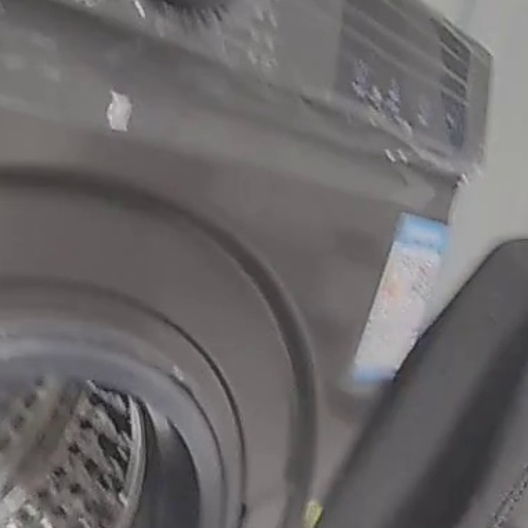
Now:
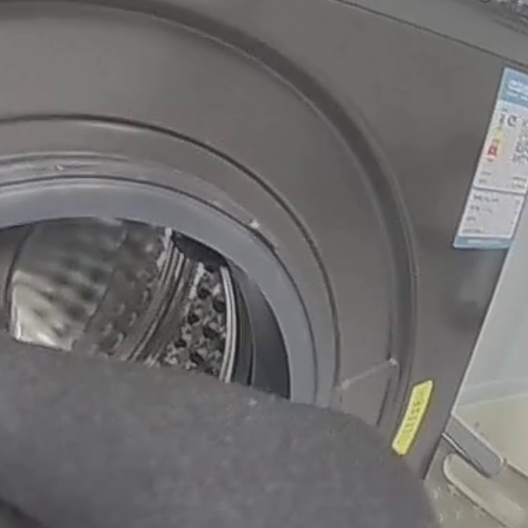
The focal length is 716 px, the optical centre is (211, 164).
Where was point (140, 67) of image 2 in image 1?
[80, 236]
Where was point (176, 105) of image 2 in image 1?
[110, 269]
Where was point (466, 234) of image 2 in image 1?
[361, 365]
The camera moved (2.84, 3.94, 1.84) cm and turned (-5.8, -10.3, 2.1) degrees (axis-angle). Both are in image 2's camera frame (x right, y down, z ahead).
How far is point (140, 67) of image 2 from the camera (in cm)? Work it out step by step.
In image 1: (80, 236)
Lens distortion: small
Corrected for the turn = (80, 236) rotated by (5.8, 10.3, -2.1) degrees = (212, 165)
Disparity in y = 165 - 67 = 98 px
Pixels from centre = 165 - 164 = 1 px
Depth = (focal length * move down - pixels from centre * move ahead) / disparity = (716 * 3.94 - 1 * 1.84) / 98 = (2821.04 - 1.84) / 98 = 2819.2 / 98 = 28.8 cm
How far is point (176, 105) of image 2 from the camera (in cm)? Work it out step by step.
In image 1: (110, 269)
Lens distortion: small
Corrected for the turn = (110, 269) rotated by (5.8, 10.3, -2.1) degrees = (242, 196)
Disparity in y = 196 - 105 = 91 px
Pixels from centre = 196 - 164 = 32 px
Depth = (focal length * move down - pixels from centre * move ahead) / disparity = (716 * 3.94 - 32 * 1.84) / 91 = (2821.04 - 58.88) / 91 = 2762.16 / 91 = 30.4 cm
